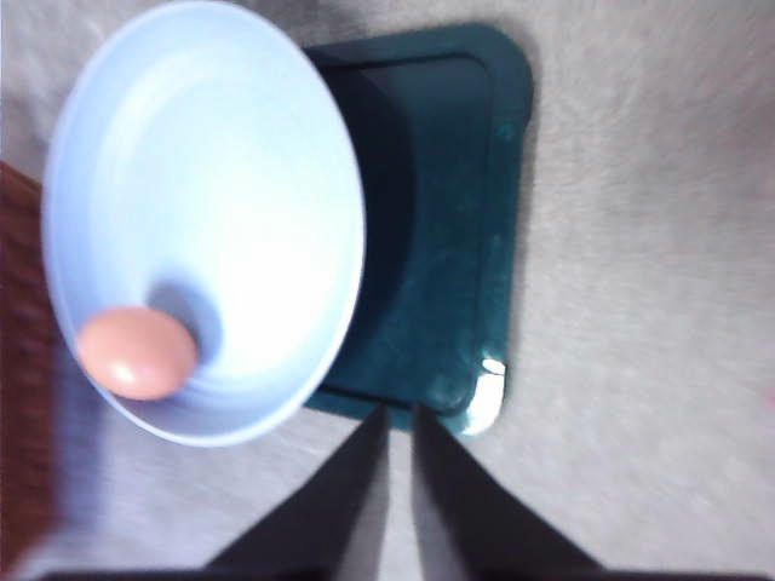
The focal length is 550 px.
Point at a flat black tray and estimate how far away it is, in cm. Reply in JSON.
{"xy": [449, 242], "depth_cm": 22.0}
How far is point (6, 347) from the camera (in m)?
0.311
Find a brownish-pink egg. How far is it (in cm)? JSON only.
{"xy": [138, 354], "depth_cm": 25.1}
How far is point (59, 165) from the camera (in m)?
0.289
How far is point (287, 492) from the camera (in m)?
0.273
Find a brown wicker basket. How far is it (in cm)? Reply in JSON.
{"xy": [22, 364], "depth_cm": 32.4}
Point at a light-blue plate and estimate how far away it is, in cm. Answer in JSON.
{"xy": [218, 183], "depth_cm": 26.8}
